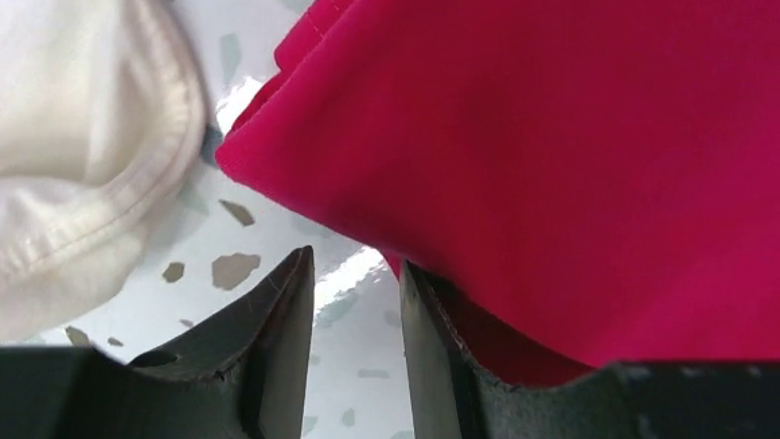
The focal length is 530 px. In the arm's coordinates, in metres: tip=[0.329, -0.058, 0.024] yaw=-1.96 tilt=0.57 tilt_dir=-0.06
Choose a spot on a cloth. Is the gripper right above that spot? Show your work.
Cloth: at (61, 103)
Where the gripper would land: (366, 238)
Offset right in the picture ≈ -0.097 m
Offset up in the picture ≈ 0.040 m
Picture right, in the arm's axes = (cos(yaw), sin(yaw)) = (cos(-1.96), sin(-1.96)) = (-0.379, -0.925)
Picture up, in the arm's axes = (-sin(yaw), cos(yaw)) = (0.925, -0.379)
Move = offset right × picture right + offset up × picture up = -0.097 × (-0.379, -0.925) + 0.040 × (0.925, -0.379) = (0.074, 0.075) m
New position = tip + move = (0.329, -0.058) + (0.074, 0.075) = (0.403, 0.017) m
Distance to move = √(0.074² + 0.075²) = 0.105 m
Lined up (within 0.02 m)? 0.105 ≥ 0.02, so no
